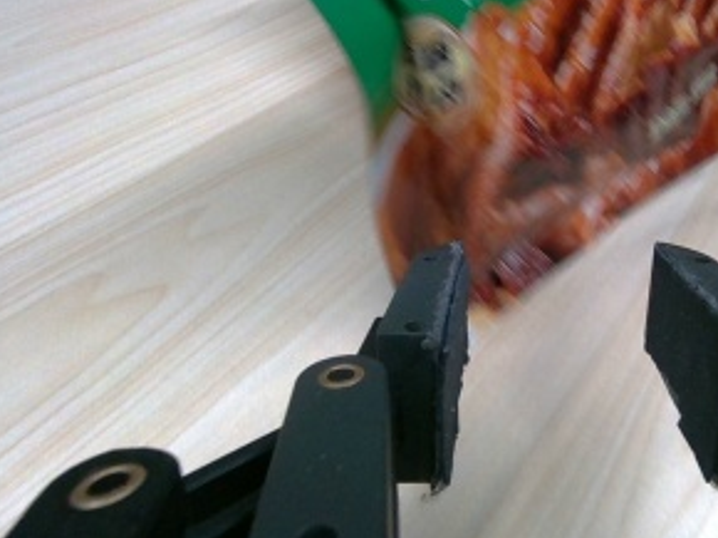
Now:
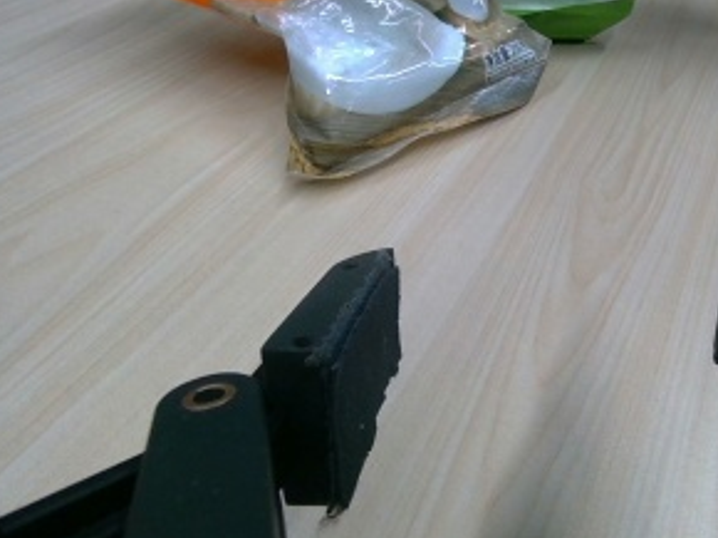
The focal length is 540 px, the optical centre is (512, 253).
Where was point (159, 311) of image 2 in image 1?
[314, 304]
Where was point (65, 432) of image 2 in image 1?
[228, 412]
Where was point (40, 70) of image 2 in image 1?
[224, 48]
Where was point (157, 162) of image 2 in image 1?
[319, 150]
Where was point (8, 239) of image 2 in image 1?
[189, 211]
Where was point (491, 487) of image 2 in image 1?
out of view
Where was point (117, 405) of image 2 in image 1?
[273, 394]
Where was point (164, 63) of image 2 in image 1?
[330, 50]
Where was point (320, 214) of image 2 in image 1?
hidden
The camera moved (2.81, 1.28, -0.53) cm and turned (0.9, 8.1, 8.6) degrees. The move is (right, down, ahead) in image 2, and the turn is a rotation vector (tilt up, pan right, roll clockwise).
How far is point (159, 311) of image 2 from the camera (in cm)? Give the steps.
In image 1: (314, 304)
Lens distortion: small
Without the rotation = (314, 304) rotated by (-0.9, -8.1, -8.6) degrees = (233, 353)
Shift in x = 233 - 159 = 74 px
Pixels from centre = 233 - 512 = -279 px
Depth = (focal length * move right - pixels from centre * move ahead) / shift = (540 * 2.81 - (-279) * (-0.53)) / 74 = (1517.4 - 147.87) / 74 = 1369.53 / 74 = 18.5 cm
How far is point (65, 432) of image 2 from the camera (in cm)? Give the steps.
In image 1: (228, 412)
Lens distortion: small
Without the rotation = (228, 412) rotated by (-0.9, -8.1, -8.6) degrees = (152, 486)
Shift in x = 152 - 65 = 87 px
Pixels from centre = 152 - 512 = -360 px
Depth = (focal length * move right - pixels from centre * move ahead) / shift = (540 * 2.81 - (-360) * (-0.53)) / 87 = (1517.4 - 190.8) / 87 = 1326.6 / 87 = 15.2 cm
